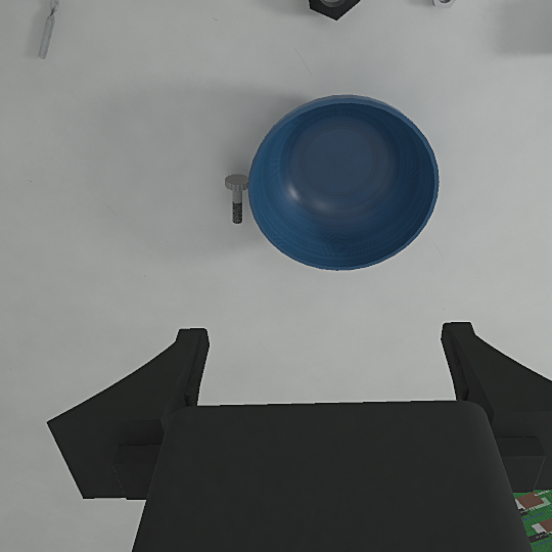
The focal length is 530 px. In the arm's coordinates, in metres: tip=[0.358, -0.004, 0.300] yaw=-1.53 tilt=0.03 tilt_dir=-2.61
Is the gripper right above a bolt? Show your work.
Bolt: at (237, 187)
Going straight down, the gripper lands at: (312, 76)
Gap right in the picture ≈ -0.060 m
Gap up in the picture ≈ -0.075 m
Picture right, in the arm's axes = (cos(yaw), sin(yaw)) = (cos(-1.53), sin(-1.53)) = (0.041, -0.999)
Picture up, in the arm's axes = (-sin(yaw), cos(yaw)) = (0.999, 0.041)
Move = gap right × picture right + gap up × picture up = -0.060 × (0.041, -0.999) + (-0.075) × (0.999, 0.041) = (-0.077, 0.057) m
Goal = tip + move = (0.358, -0.004) + (-0.077, 0.057) = (0.281, 0.053) m
Length of the move = √((-0.077)² + 0.057²) = 0.096 m
Lined up (within 0.02 m)? 0.096 ≥ 0.02, so no
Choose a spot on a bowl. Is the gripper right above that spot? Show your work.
Bowl: at (342, 183)
Going straight down, the gripper lands at: (312, 76)
Gap right in the picture ≈ 0.022 m
Gap up in the picture ≈ -0.082 m
Picture right, in the arm's axes = (cos(yaw), sin(yaw)) = (cos(-1.53), sin(-1.53)) = (0.041, -0.999)
Picture up, in the arm's axes = (-sin(yaw), cos(yaw)) = (0.999, 0.041)
Move = gap right × picture right + gap up × picture up = 0.022 × (0.041, -0.999) + (-0.082) × (0.999, 0.041) = (-0.081, -0.025) m
Goal = tip + move = (0.358, -0.004) + (-0.081, -0.025) = (0.277, -0.029) m
Length of the move = √((-0.081)² + (-0.025)²) = 0.085 m
Lined up (within 0.02 m)? 0.085 ≥ 0.02, so no
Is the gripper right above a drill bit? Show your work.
Drill bit: at (48, 30)
Going straight down, the gripper lands at: (312, 76)
Gap right in the picture ≈ -0.174 m
Gap up in the picture ≈ 0.037 m
Picture right, in the arm's axes = (cos(yaw), sin(yaw)) = (cos(-1.53), sin(-1.53)) = (0.041, -0.999)
Picture up, in the arm's axes = (-sin(yaw), cos(yaw)) = (0.999, 0.041)
Move = gap right × picture right + gap up × picture up = -0.174 × (0.041, -0.999) + 0.037 × (0.999, 0.041) = (0.030, 0.175) m
Goal = tip + move = (0.358, -0.004) + (0.030, 0.175) = (0.388, 0.171) m
Length of the move = √(0.030² + 0.175²) = 0.178 m
Lined up (within 0.02 m)? 0.178 ≥ 0.02, so no
